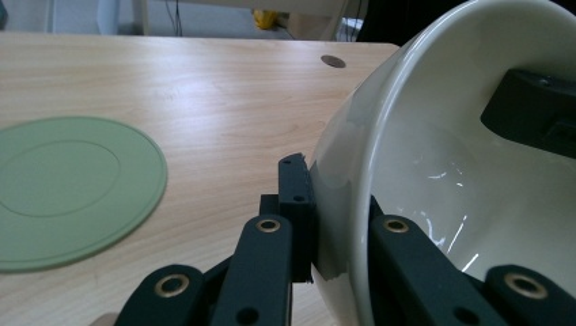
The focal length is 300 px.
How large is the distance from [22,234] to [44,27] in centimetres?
193.9

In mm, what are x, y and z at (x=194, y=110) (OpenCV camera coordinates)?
(-109, -61, 345)

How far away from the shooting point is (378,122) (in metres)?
0.071

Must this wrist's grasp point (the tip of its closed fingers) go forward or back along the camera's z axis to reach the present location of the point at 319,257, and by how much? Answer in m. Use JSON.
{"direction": "back", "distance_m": 0.030}

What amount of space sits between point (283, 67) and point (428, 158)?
0.370 metres

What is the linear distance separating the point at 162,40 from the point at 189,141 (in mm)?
236

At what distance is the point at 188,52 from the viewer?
0.440 meters

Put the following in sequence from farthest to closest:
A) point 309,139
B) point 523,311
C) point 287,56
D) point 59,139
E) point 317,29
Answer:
point 317,29 → point 287,56 → point 309,139 → point 59,139 → point 523,311

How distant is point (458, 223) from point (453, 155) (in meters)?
0.038

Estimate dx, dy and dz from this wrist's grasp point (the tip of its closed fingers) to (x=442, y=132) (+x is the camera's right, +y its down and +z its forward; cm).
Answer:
(6.9, -2.3, 3.6)

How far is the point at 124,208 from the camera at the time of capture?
23.1 centimetres

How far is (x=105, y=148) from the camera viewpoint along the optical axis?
0.880 feet

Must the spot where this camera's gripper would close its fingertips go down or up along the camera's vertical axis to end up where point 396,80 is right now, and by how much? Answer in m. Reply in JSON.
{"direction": "up", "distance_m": 0.028}

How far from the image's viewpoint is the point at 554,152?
88mm

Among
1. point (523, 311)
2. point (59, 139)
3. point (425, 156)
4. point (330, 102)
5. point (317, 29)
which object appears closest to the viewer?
point (523, 311)

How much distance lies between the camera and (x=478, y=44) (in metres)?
0.104

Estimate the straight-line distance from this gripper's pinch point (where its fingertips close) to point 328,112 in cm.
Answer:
31.6

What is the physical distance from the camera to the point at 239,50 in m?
0.484

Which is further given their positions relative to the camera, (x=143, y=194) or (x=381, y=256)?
(x=143, y=194)

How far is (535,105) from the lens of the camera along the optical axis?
8.5 centimetres

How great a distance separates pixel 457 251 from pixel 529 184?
0.052 metres

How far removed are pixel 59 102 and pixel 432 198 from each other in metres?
0.355

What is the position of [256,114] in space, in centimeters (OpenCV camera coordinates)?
(-4.0, -6.0, 36.9)

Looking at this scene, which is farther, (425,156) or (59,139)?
(59,139)

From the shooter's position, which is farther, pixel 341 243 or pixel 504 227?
pixel 504 227

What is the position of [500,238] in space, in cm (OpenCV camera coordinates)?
(11.7, 4.1, 16.0)

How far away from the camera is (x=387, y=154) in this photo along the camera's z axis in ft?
0.468
